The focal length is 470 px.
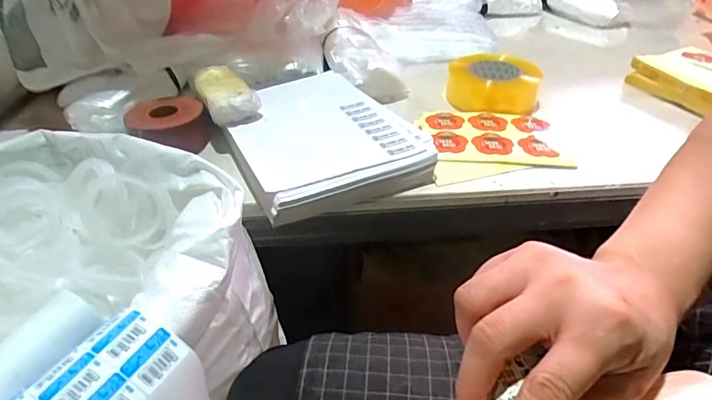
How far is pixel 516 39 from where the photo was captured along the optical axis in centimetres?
104.1

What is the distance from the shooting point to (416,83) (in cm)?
80.8

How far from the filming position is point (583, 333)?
0.731 ft

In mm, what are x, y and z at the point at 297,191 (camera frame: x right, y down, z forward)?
(-63, -9, 505)

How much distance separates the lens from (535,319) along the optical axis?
232 mm

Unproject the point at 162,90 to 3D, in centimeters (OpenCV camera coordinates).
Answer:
(-31.8, -18.0, 77.9)

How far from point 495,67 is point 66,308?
0.67 metres

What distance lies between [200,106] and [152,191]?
22.0cm

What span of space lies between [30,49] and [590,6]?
106.4 cm

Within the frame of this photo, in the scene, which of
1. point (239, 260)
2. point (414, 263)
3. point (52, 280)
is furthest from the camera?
point (414, 263)

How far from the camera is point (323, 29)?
80.9 cm

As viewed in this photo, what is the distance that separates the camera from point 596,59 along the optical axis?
0.99m

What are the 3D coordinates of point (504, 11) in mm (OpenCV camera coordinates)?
(337, -428, 1074)

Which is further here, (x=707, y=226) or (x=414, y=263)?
(x=414, y=263)

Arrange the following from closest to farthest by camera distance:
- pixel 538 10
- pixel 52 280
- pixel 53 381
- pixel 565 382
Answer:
pixel 565 382 → pixel 53 381 → pixel 52 280 → pixel 538 10

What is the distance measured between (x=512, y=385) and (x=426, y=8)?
0.92 m

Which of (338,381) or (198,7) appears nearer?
(338,381)

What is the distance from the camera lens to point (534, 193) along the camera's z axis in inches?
22.43

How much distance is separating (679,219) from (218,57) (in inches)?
27.88

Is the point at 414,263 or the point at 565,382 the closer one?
the point at 565,382

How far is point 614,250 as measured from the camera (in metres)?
0.30

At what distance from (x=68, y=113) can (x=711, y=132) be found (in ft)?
2.33

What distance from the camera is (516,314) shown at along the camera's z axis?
234 mm
